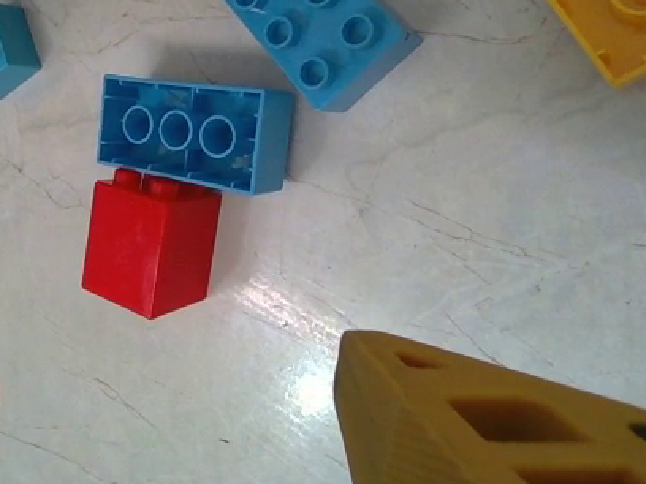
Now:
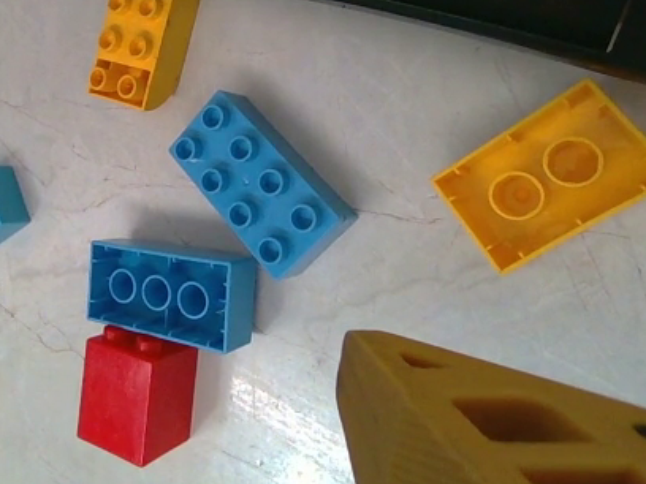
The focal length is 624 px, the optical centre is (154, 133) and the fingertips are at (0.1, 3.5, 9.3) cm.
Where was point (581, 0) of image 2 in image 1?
out of view
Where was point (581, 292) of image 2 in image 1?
out of view
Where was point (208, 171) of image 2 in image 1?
out of view
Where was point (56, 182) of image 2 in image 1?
[69, 22]
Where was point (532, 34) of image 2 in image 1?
out of view
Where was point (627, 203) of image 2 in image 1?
out of view
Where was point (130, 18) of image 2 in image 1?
out of view
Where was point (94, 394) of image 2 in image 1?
[101, 242]
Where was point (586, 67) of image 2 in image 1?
out of view
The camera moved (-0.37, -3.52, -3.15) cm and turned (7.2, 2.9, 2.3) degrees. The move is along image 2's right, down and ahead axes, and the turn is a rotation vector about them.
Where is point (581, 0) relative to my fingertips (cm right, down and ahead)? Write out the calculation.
Same point in image 1: out of view, so can't triangulate
Estimated depth ≈ 14.4 cm
Right of the camera = (x − centre x) × depth ÷ focal length = (581 − 154) × 14.4 ÷ 624 = 9.9 cm
Down from the camera = (y − centre y) × depth ÷ focal length = (0 − 133) × 14.4 ÷ 624 = -3.1 cm
From the fingertips = (right, down, depth) − fingertips = (9.9, -3.1, 14.4) − (0.1, 3.5, 9.3) = (9.8, -6.6, 5.1) cm
Between the fingers? no
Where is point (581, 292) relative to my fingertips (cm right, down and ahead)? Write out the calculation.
Same point in image 1: out of view, so can't triangulate
Estimated depth ≈ 17.5 cm
Right of the camera ≈ 12.2 cm
Down from the camera ≈ 4.5 cm
From the fingertips = (right, down, depth) − fingertips = (12.2, 4.5, 17.5) − (0.1, 3.5, 9.3) = (12.1, 1.0, 8.2) cm
Between the fingers? no
